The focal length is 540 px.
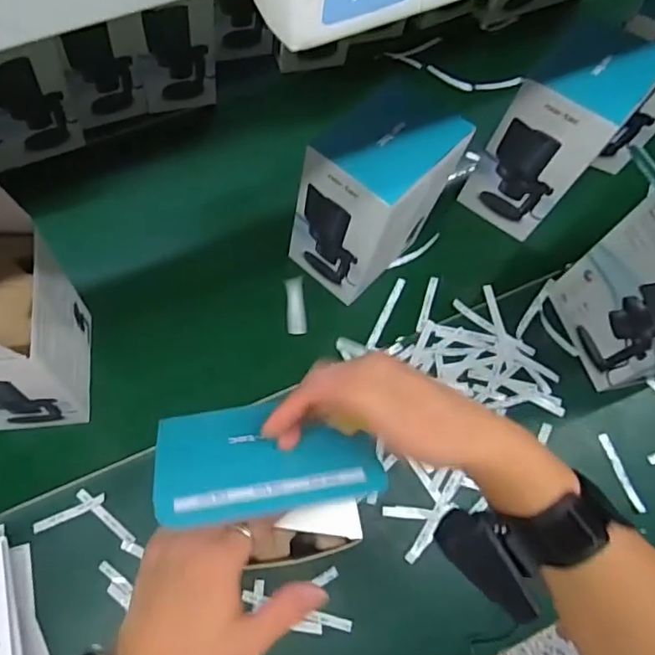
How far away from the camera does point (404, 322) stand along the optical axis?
2.531 feet

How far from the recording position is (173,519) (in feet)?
1.055

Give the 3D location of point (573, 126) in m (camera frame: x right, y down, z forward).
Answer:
(0.272, -0.234, 0.673)

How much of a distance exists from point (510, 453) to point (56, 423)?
0.520m

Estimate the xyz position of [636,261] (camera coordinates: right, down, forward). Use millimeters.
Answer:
(325, -75, 657)

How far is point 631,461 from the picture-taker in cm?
72.7

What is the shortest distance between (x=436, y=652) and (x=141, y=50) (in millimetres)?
894

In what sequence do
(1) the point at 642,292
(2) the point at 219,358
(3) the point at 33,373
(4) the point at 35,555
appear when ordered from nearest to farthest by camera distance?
(3) the point at 33,373 → (4) the point at 35,555 → (1) the point at 642,292 → (2) the point at 219,358

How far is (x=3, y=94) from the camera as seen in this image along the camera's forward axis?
2.174 feet

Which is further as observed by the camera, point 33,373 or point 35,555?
point 35,555

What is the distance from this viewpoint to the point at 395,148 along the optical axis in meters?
0.598

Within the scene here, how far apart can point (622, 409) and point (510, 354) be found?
5.75 inches

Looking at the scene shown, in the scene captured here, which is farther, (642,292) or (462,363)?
(462,363)

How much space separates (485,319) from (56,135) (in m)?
0.680

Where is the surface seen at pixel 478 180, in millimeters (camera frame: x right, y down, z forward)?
(206, -214, 821)

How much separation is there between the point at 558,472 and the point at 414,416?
0.088 metres

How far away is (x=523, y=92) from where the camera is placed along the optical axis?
0.678 m

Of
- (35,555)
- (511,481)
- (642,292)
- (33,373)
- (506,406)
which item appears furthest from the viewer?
(506,406)

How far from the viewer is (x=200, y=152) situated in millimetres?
866

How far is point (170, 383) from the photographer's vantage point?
796 millimetres

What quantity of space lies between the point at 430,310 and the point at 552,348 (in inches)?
6.33

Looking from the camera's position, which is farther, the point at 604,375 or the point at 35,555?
the point at 604,375

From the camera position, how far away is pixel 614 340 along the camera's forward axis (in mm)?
716
